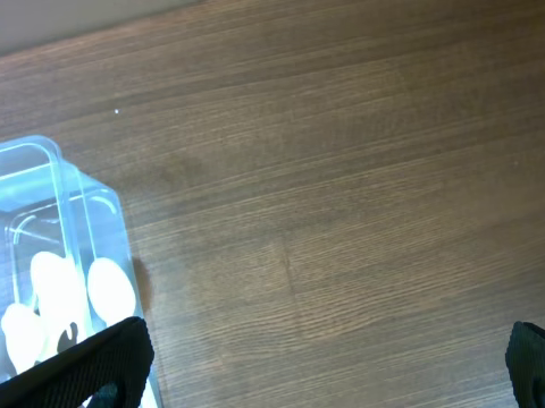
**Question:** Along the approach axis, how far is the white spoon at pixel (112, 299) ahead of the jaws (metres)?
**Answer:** 0.185 metres

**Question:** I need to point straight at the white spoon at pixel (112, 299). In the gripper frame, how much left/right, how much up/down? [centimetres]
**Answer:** 19.1 centimetres left and 14.1 centimetres down

